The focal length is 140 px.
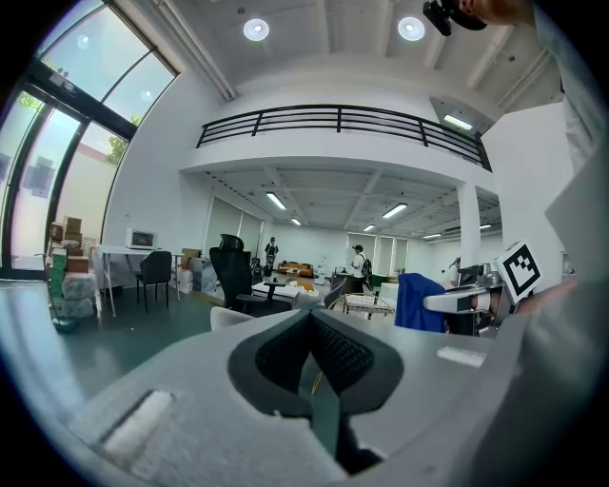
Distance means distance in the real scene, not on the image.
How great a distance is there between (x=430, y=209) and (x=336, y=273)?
3.339 m

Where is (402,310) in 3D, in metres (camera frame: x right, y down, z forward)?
(0.166, 0.120, 0.207)

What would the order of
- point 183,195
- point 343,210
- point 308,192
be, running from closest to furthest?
point 183,195 → point 308,192 → point 343,210

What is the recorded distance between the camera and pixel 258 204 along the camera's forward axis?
5.279 meters

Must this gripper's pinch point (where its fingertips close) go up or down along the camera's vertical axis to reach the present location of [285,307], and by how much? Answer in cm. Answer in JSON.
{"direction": "down", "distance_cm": 59.6}

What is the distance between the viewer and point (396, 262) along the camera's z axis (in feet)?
17.242

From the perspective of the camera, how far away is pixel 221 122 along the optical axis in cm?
236.9

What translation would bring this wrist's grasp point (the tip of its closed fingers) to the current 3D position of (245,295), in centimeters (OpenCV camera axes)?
(-46.8, 35.0, 87.6)

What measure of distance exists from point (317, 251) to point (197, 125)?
209.21 inches

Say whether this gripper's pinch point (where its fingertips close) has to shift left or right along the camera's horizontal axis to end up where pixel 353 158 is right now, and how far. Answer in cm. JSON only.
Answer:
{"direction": "right", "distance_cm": 61.8}

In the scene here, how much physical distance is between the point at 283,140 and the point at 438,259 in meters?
7.166

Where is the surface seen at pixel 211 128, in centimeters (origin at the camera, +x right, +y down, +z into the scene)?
(-214.6, -254.5, 239.4)

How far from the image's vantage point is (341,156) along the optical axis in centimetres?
175.6

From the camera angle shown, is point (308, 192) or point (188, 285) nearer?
point (188, 285)

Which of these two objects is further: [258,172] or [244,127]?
[258,172]

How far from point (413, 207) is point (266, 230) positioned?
518.5 centimetres

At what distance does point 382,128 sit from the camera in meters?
1.886

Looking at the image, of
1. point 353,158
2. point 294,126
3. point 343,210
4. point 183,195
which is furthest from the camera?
point 343,210

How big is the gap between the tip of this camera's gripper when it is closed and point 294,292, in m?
1.898

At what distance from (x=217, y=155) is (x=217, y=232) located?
2.403m

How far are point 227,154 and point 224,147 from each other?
23.5 cm

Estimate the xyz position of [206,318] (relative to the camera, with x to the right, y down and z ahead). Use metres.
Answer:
(-1.313, 1.012, 1.536)

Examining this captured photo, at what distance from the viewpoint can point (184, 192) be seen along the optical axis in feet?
8.250

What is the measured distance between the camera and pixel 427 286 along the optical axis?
190mm

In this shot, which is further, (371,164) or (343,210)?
(343,210)

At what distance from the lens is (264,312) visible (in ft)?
3.773

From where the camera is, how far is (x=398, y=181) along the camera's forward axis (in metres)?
2.440
